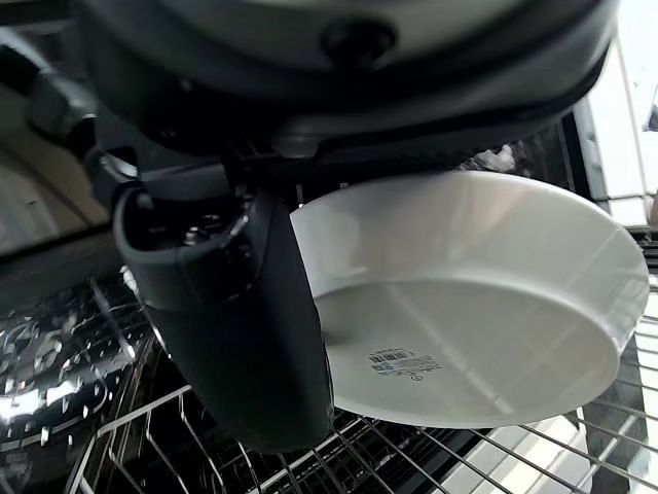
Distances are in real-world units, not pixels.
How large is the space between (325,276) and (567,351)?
0.321ft

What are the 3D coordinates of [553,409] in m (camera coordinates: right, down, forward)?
(0.115, 0.077, 0.160)

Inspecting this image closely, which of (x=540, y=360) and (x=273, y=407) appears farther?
(x=540, y=360)

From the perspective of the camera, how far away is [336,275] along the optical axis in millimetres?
107

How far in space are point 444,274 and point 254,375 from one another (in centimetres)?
6.3

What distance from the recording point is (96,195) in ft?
0.27

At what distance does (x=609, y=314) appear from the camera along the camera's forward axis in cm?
10.6

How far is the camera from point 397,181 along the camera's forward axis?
3.85 inches

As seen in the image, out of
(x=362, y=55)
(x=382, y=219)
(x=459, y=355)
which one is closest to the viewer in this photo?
(x=362, y=55)

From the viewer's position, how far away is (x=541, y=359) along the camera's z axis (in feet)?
0.42

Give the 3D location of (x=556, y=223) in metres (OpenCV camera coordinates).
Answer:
(0.070, -0.011, 0.095)

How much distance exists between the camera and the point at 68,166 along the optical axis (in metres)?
0.14

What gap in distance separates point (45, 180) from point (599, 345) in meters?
0.24

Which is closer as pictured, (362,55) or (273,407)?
(362,55)

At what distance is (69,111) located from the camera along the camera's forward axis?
0.12 m

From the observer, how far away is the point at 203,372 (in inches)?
2.55
